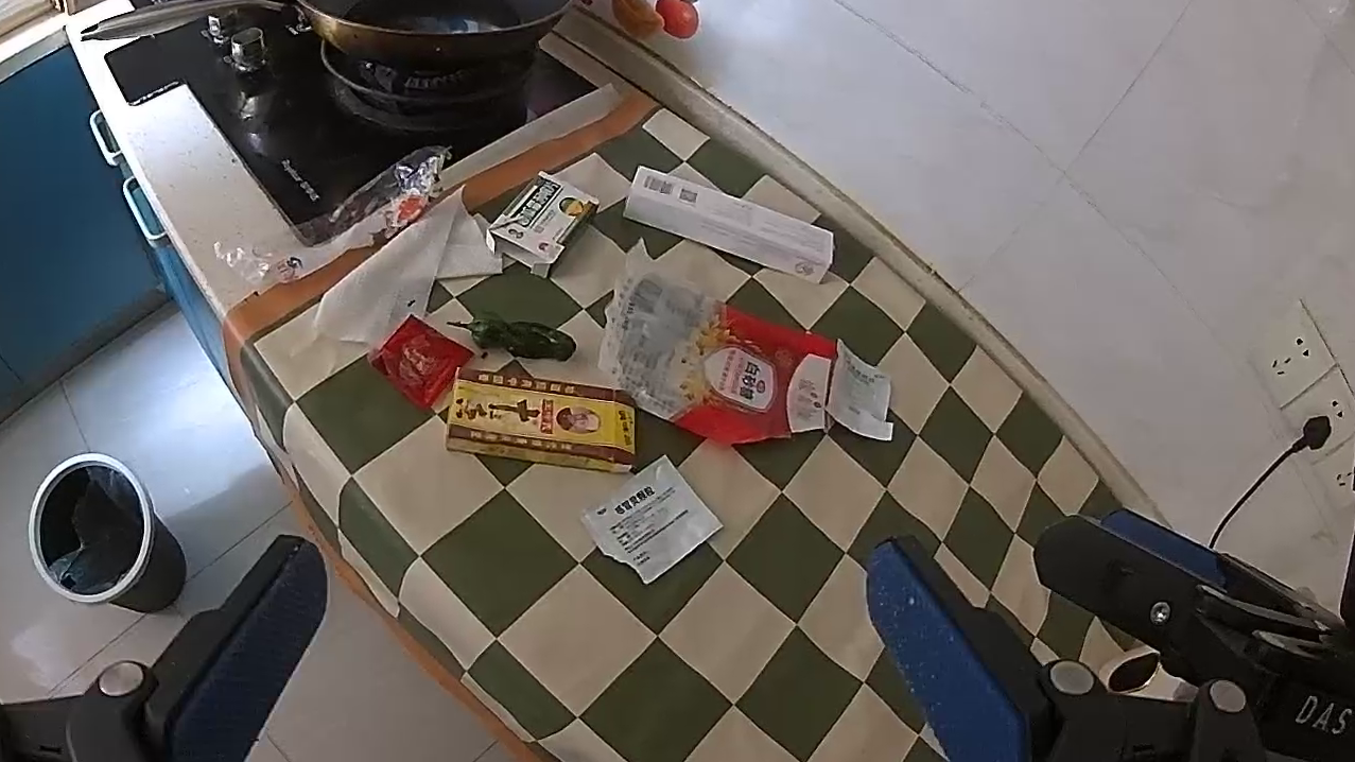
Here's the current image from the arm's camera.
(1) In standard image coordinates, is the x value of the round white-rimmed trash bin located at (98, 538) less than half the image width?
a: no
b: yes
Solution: b: yes
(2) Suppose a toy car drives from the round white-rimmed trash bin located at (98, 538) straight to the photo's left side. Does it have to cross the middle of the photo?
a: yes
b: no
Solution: b: no
